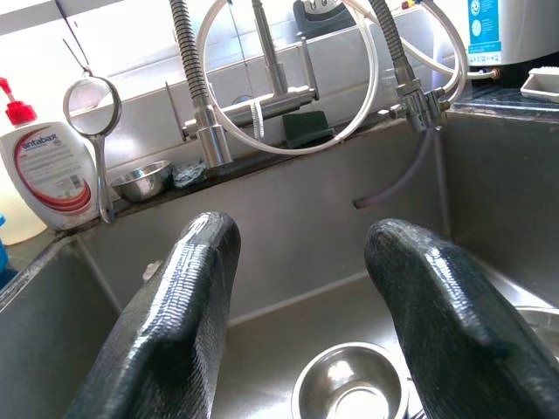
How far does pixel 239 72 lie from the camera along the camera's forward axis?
488 millimetres

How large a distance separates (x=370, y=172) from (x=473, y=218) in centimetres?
15.6

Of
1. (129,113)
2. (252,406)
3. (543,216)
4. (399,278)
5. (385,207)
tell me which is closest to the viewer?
(399,278)

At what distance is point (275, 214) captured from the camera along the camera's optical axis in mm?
500

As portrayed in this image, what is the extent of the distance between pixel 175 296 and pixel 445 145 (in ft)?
1.670

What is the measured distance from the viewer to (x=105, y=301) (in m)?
0.466

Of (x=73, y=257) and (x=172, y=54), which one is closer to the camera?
(x=73, y=257)

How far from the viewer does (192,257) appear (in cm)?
6.9

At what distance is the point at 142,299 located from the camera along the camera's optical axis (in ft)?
0.201

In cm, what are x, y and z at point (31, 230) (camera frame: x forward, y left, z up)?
(45.6, 33.7, -2.7)

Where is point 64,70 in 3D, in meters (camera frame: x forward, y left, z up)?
(0.476, 0.307, 0.193)

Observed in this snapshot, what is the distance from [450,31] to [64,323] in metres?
0.528

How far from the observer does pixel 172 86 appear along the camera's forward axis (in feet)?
1.564

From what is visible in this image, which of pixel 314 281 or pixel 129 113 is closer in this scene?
pixel 129 113

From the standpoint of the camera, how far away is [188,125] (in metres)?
0.453

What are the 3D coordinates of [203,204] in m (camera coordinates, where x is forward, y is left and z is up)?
(0.472, 0.110, 0.006)

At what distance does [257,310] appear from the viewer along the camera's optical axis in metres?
0.549

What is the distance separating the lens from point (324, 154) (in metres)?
0.484

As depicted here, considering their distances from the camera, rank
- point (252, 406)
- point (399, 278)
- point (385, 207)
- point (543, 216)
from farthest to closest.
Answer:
point (385, 207), point (252, 406), point (543, 216), point (399, 278)

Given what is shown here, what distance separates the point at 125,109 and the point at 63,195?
140mm

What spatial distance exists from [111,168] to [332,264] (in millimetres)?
354

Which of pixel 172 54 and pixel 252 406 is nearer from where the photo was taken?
pixel 252 406

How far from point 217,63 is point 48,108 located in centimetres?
22.9
